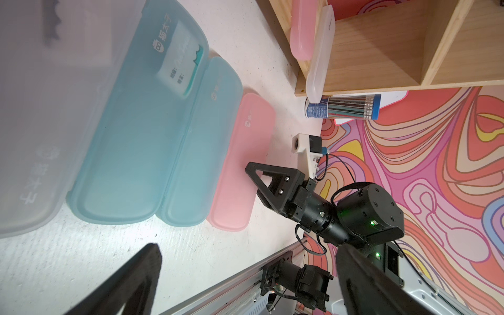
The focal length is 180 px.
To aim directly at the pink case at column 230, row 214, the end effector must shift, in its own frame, down.
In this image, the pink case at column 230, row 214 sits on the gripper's left.
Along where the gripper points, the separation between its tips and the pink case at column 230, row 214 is 6.6 inches.
